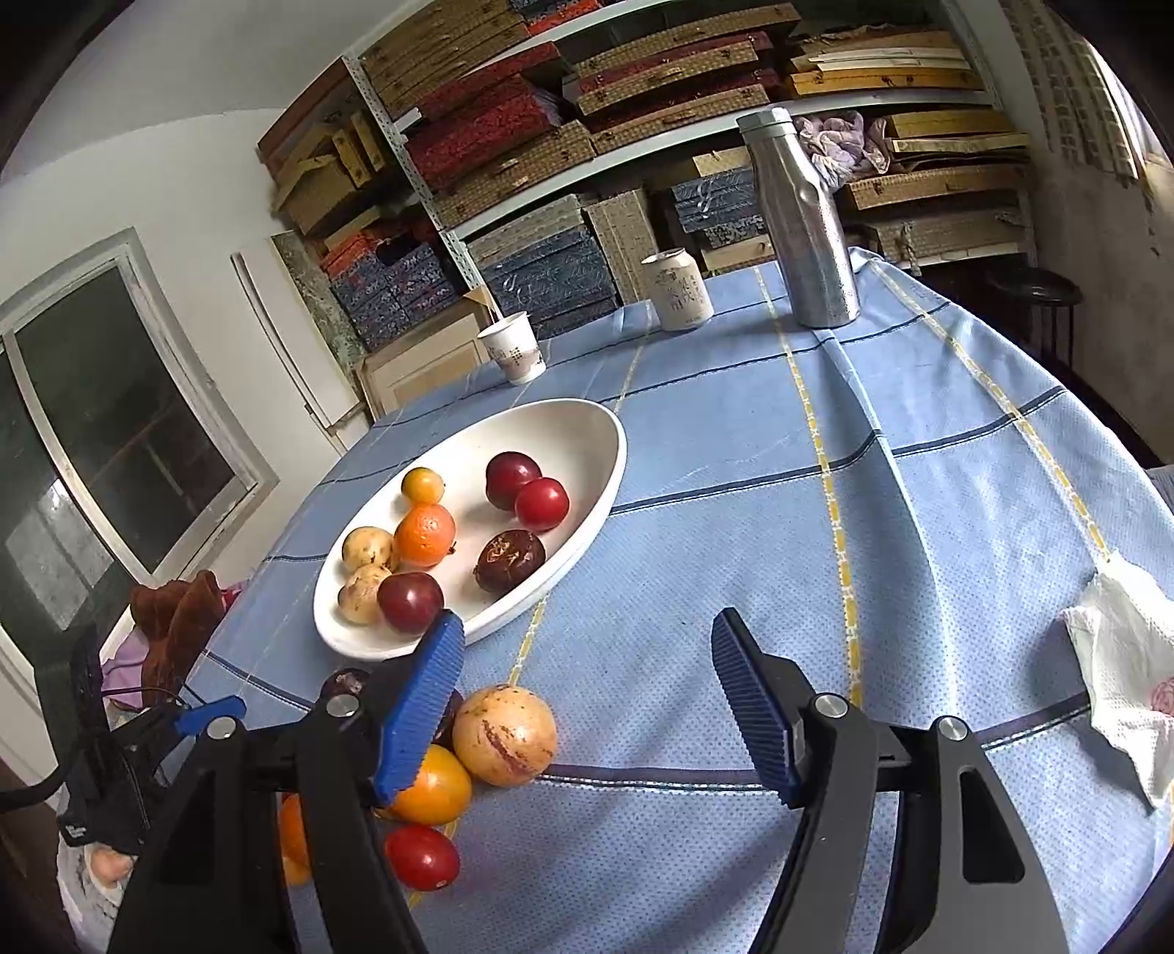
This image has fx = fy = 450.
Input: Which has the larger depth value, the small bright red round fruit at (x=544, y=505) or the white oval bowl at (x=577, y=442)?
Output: the white oval bowl
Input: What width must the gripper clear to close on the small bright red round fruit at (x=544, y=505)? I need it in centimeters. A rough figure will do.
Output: Looks like 3cm.
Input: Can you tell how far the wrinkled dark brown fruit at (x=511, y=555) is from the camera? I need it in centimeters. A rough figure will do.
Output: Estimated at 24cm.
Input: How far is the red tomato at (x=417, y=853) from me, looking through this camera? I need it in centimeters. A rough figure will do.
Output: About 12cm from the camera.
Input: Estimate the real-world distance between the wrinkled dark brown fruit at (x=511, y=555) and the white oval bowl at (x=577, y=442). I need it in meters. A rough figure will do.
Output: Estimated: 0.13m.
